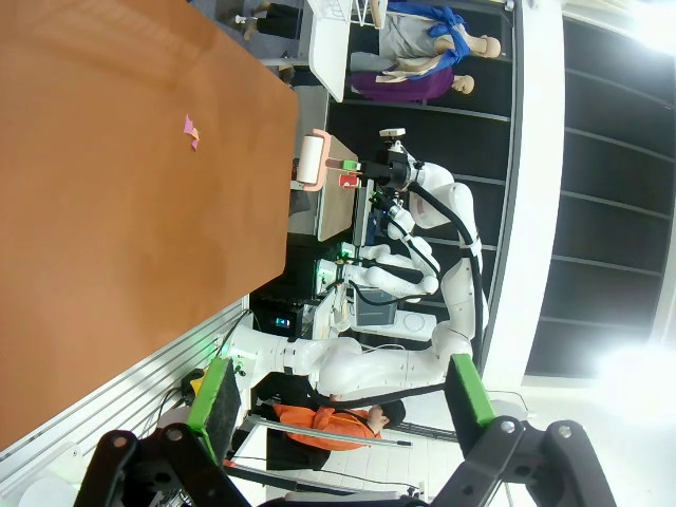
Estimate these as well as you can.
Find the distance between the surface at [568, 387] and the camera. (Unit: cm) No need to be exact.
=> 321 cm
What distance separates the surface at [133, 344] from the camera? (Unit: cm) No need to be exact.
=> 52 cm
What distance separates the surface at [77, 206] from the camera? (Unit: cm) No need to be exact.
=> 38 cm
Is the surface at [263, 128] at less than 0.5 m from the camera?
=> no
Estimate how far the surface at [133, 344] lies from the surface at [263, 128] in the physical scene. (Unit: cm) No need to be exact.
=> 65 cm
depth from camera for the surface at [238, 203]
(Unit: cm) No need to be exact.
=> 87 cm
